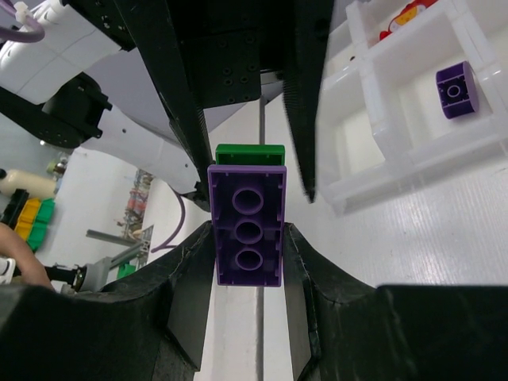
Input: What depth would a depth sensor at the camera report for the purple lego located at (248, 194)? Use m. Reply in plain English.
Output: Its depth is about 0.135 m.
Input: Is the purple lego located at (248, 194)'s width bigger than 0.071 m?
Output: No.
